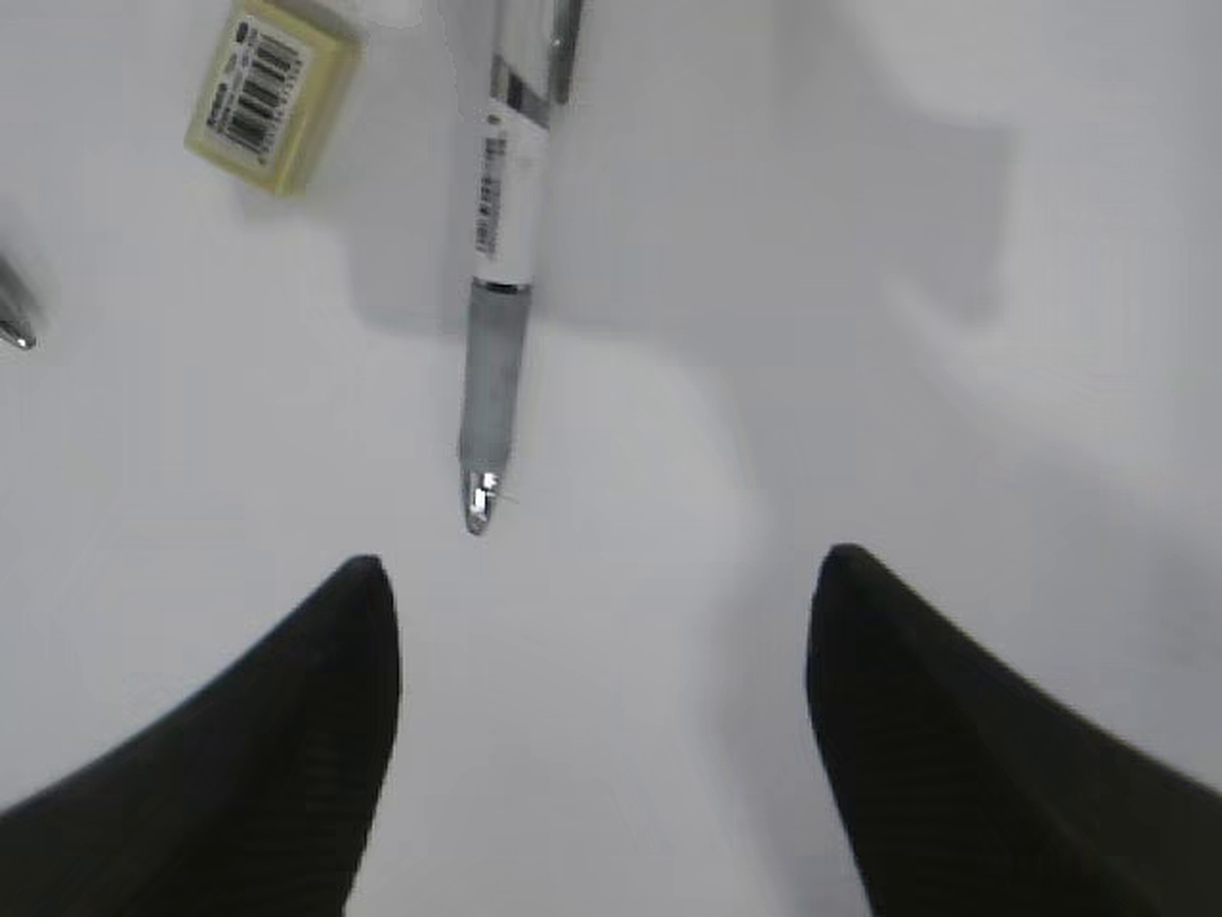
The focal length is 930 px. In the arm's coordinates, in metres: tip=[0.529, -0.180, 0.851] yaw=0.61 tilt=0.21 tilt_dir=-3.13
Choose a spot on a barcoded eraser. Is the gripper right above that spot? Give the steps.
Barcoded eraser: at (273, 92)
Where the gripper would land: (662, 435)
Offset right in the picture ≈ -0.070 m
Offset up in the picture ≈ 0.066 m
Picture right, in the arm's axes = (cos(yaw), sin(yaw)) = (cos(0.61), sin(0.61)) = (0.820, 0.573)
Picture up, in the arm's axes = (-sin(yaw), cos(yaw)) = (-0.573, 0.820)
Move = offset right × picture right + offset up × picture up = -0.070 × (0.820, 0.573) + 0.066 × (-0.573, 0.820) = (-0.095, 0.014) m
Target = tip + move = (0.529, -0.180) + (-0.095, 0.014) = (0.434, -0.166) m
Distance to move = √((-0.095)² + 0.014²) = 0.096 m
Lined up (within 0.02 m)? 0.096 ≥ 0.02, so no
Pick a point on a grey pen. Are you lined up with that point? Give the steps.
Grey pen: at (501, 268)
Where the gripper would land: (662, 435)
Offset right in the picture ≈ -0.031 m
Offset up in the picture ≈ 0.035 m
Picture right, in the arm's axes = (cos(yaw), sin(yaw)) = (cos(0.61), sin(0.61)) = (0.820, 0.573)
Picture up, in the arm's axes = (-sin(yaw), cos(yaw)) = (-0.573, 0.820)
Move = offset right × picture right + offset up × picture up = -0.031 × (0.820, 0.573) + 0.035 × (-0.573, 0.820) = (-0.045, 0.011) m
Target = tip + move = (0.529, -0.180) + (-0.045, 0.011) = (0.484, -0.169) m
Distance to move = √((-0.045)² + 0.011²) = 0.046 m
Lined up (within 0.02 m)? 0.046 ≥ 0.02, so no
